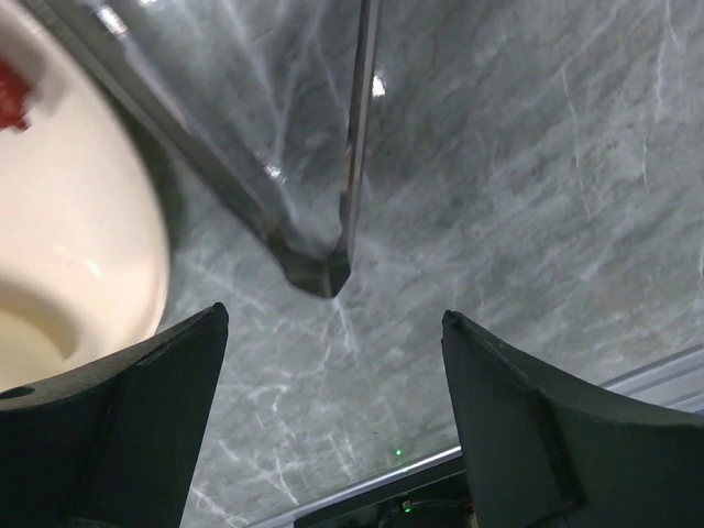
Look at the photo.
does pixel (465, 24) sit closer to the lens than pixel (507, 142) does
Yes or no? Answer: Yes.
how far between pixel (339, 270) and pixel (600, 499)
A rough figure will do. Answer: 13 cm.
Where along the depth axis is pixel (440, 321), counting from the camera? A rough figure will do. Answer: 21 cm.
